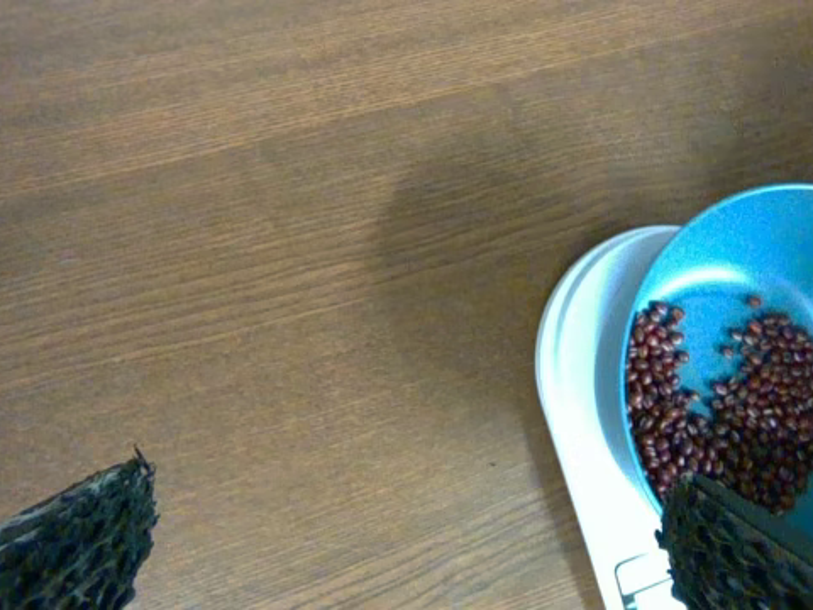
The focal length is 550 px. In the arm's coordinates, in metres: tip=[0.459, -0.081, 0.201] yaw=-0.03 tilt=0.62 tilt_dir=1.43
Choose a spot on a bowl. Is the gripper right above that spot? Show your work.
Bowl: pixel (800, 244)
Going straight down, the gripper lands at: (386, 428)
Offset right in the image ≈ 0.192 m
Offset up in the image ≈ 0.090 m
Image right, in the arm's axes = (cos(yaw), sin(yaw)) = (cos(-0.03), sin(-0.03)) = (1.000, -0.030)
Image up, in the arm's axes = (-sin(yaw), cos(yaw)) = (0.030, 1.000)
Move = offset right × image right + offset up × image up = 0.192 × (1.000, -0.030) + 0.090 × (0.030, 1.000) = (0.195, 0.084) m
Goal = tip + move = (0.459, -0.081) + (0.195, 0.084) = (0.654, 0.003) m
Distance to move = √(0.195² + 0.084²) = 0.212 m
Lined up (within 0.02 m)? 0.212 ≥ 0.02, so no
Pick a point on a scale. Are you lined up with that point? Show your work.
Scale: pixel (590, 305)
Going straight down, the gripper lands at: (386, 428)
Offset right in the image ≈ 0.101 m
Offset up in the image ≈ 0.064 m
Image right, in the arm's axes = (cos(yaw), sin(yaw)) = (cos(-0.03), sin(-0.03)) = (1.000, -0.030)
Image up, in the arm's axes = (-sin(yaw), cos(yaw)) = (0.030, 1.000)
Move = offset right × image right + offset up × image up = 0.101 × (1.000, -0.030) + 0.064 × (0.030, 1.000) = (0.103, 0.061) m
Goal = tip + move = (0.459, -0.081) + (0.103, 0.061) = (0.562, -0.020) m
Distance to move = √(0.103² + 0.061²) = 0.120 m
Lined up (within 0.02 m)? 0.120 ≥ 0.02, so no
